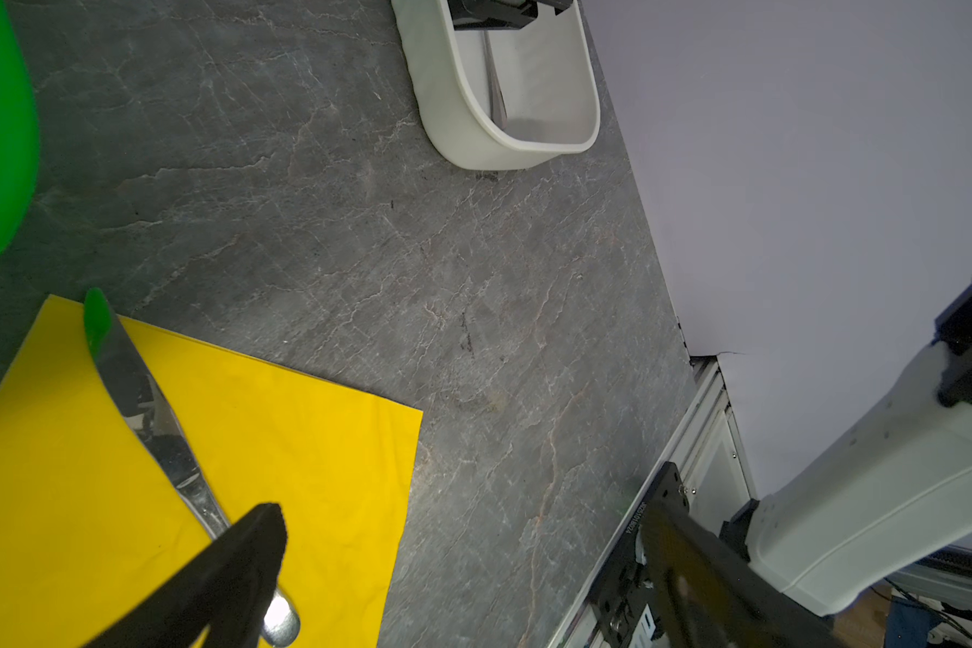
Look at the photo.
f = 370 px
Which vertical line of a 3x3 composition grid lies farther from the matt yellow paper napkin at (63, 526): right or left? right
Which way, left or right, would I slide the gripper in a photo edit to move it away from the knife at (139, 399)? right
